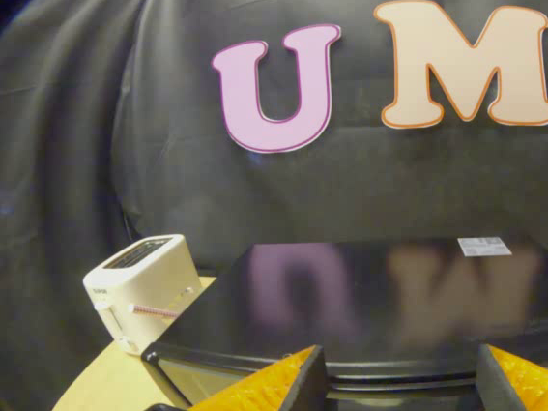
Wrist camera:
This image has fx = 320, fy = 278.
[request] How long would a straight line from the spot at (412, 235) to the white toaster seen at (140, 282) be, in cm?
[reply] 50.1 cm
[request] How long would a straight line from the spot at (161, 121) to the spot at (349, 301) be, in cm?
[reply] 71.4 cm
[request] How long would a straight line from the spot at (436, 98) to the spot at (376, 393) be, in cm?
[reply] 54.8 cm
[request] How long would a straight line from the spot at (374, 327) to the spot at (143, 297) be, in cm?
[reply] 34.4 cm
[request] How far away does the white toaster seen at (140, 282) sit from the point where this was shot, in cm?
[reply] 39.9 cm
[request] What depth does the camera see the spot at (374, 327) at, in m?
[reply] 0.163 m
